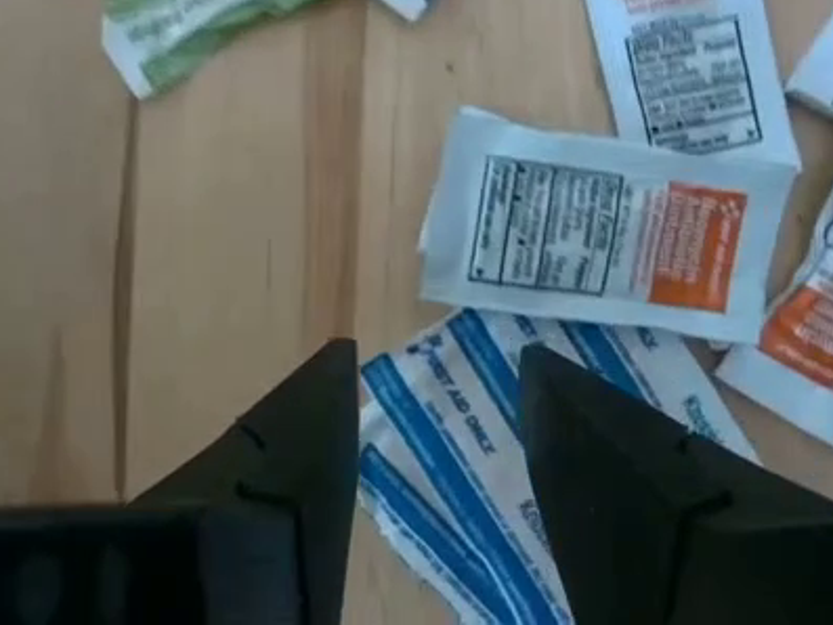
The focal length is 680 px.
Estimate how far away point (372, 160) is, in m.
0.129
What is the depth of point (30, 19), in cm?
13.1
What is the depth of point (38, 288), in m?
0.130
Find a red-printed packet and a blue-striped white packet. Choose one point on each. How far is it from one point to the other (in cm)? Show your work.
Red-printed packet: at (590, 227), depth ≈ 12.5 cm
Blue-striped white packet: at (445, 485), depth ≈ 12.6 cm
Difference in the image plane ≈ 5.5 cm
Depth difference = 12.6 - 12.5 = 0.1 cm
Total distance = √(difference in the image plane² + depth difference²) = √(5.5² + 0.1²) = 5.5 cm
